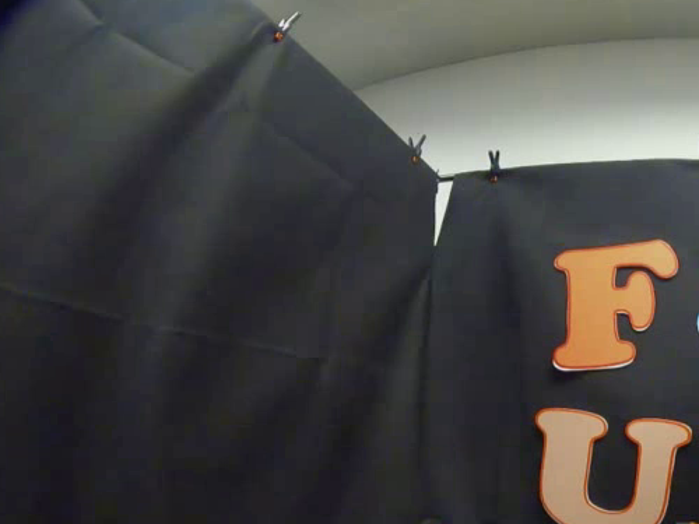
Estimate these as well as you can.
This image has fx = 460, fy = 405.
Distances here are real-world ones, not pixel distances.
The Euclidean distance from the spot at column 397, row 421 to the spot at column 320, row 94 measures 29.0 inches.
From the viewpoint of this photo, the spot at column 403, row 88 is 109.9 inches away.
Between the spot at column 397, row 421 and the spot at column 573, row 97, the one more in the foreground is the spot at column 397, row 421.
